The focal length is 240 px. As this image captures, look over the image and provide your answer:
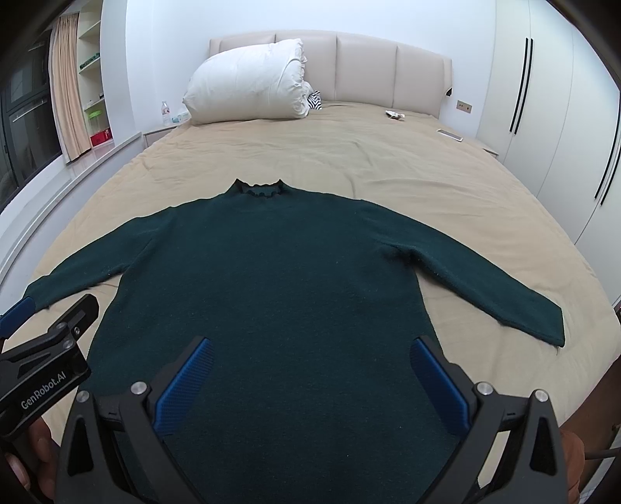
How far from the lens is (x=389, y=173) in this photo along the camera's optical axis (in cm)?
60.6

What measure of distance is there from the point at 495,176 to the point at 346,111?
1.003 metres

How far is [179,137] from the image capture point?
0.873 m

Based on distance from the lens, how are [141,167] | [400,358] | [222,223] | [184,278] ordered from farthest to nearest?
[141,167] → [222,223] → [184,278] → [400,358]

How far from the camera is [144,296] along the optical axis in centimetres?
28.5

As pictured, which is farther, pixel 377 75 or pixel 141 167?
pixel 377 75

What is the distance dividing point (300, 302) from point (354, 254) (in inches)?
4.64

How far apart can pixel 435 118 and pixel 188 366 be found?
224.1 centimetres

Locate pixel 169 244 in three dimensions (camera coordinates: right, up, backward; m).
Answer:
(-0.243, 0.041, -0.353)

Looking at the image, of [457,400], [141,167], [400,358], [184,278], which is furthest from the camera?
[141,167]

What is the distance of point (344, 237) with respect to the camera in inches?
15.14

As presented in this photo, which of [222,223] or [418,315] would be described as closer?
[418,315]

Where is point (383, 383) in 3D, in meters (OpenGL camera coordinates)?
(0.079, -0.126, -0.228)

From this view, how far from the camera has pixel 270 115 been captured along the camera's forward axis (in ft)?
3.397

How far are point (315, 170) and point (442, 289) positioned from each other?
43.9 cm

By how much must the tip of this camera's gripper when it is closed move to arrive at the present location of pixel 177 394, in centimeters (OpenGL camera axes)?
(-5.3, -1.3, 5.6)

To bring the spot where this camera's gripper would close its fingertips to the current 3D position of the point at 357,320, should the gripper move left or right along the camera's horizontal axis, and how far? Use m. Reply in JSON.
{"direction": "right", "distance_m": 0.056}

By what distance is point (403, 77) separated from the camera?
1.364 metres

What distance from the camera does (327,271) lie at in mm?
334

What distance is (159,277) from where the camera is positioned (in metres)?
0.308

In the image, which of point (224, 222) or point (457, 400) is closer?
point (457, 400)

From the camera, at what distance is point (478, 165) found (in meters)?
0.785

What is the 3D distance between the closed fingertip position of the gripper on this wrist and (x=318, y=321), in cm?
15.4

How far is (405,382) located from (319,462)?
0.419 ft

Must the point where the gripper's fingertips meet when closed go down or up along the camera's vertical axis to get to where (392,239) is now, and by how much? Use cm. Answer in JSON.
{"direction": "up", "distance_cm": 8.6}

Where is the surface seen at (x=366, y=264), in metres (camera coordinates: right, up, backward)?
(0.081, 0.005, -0.344)
